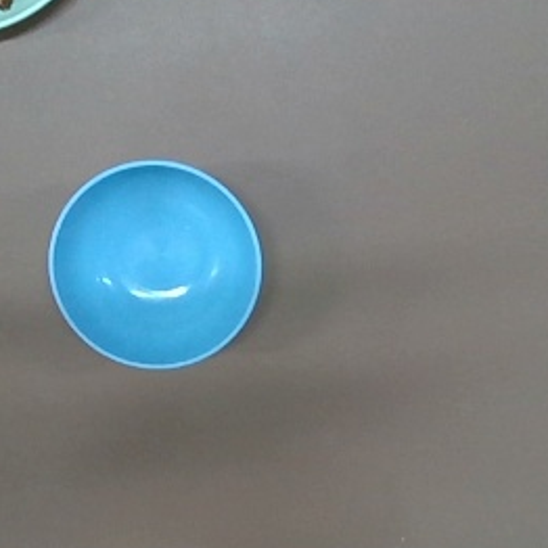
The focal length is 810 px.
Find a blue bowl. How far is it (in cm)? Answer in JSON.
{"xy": [155, 249], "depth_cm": 54.9}
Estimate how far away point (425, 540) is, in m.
0.62
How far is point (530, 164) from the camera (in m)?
0.55
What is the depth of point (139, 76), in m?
0.53
